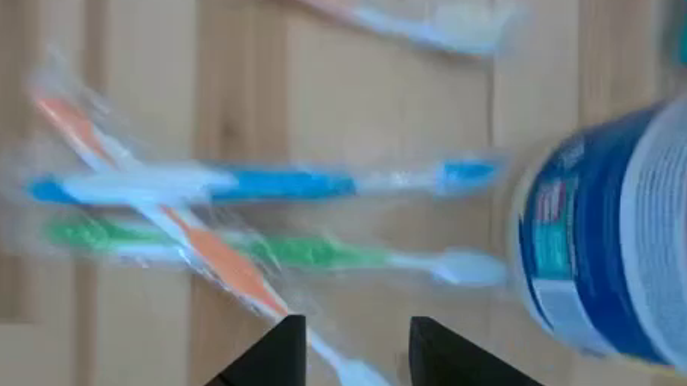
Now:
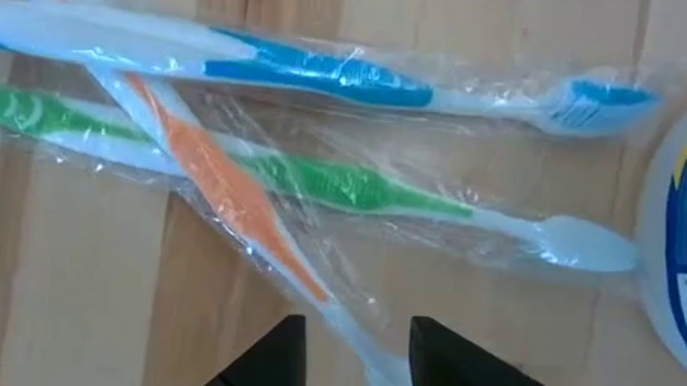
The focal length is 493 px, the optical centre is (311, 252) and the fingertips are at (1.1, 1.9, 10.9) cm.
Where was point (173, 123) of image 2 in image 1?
[191, 230]
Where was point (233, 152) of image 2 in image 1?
[231, 241]
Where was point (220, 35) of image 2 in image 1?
[213, 172]
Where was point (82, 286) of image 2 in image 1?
[140, 346]
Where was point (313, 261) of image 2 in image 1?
[291, 305]
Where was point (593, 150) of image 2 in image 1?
[471, 202]
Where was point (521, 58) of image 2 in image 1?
[412, 149]
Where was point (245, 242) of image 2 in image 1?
[245, 298]
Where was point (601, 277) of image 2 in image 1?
[490, 289]
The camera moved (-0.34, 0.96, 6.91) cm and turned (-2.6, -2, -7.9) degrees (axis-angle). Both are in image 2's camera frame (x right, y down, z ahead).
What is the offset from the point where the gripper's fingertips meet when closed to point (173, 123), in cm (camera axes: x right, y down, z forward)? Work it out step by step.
Match in image 1: (191, 230)
Lens distortion: small
Without the rotation = (191, 230) rotated by (2.6, 2, 7.9) degrees = (214, 193)
Shift in y = 193 - 123 = 70 px
Pixels from centre = 193 - 252 = -59 px
Depth = (focal length × move down - pixels from centre × move ahead) / shift = (493 × 0.96 - (-59) × 6.91) / 70 = (473.28 - (-407.69)) / 70 = 880.97 / 70 = 12.6 cm
Right of the camera = (x - centre x) × depth / focal length = (173 - 311) × 12.6 / 493 = -3.5 cm
Down from the camera = (y - centre y) × depth / focal length = (123 - 252) × 12.6 / 493 = -3.3 cm
From the fingertips = (right, down, depth) - fingertips = (-3.5, -3.3, 12.6) - (1.1, 1.9, 10.9) = (-4.6, -5.2, 1.7) cm
If I closed now, would that point be between the fingertips? no
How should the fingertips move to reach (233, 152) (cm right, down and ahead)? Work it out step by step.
Match in image 1: (231, 241)
Lens distortion: small
Without the rotation = (231, 241) rotated by (2.6, 2, 7.9) degrees = (252, 209)
Shift in y = 209 - 152 = 57 px
Pixels from centre = 209 - 252 = -43 px
Depth = (focal length × move down - pixels from centre × move ahead) / shift = (493 × 0.96 - (-43) × 6.91) / 57 = (473.28 - (-297.13)) / 57 = 770.41 / 57 = 13.5 cm
Right of the camera = (x - centre x) × depth / focal length = (233 - 311) × 13.5 / 493 = -2.1 cm
Down from the camera = (y - centre y) × depth / focal length = (152 - 252) × 13.5 / 493 = -2.7 cm
From the fingertips = (right, down, depth) - fingertips = (-2.1, -2.7, 13.5) - (1.1, 1.9, 10.9) = (-3.2, -4.6, 2.6) cm
If I closed now, would that point be between the fingertips? no
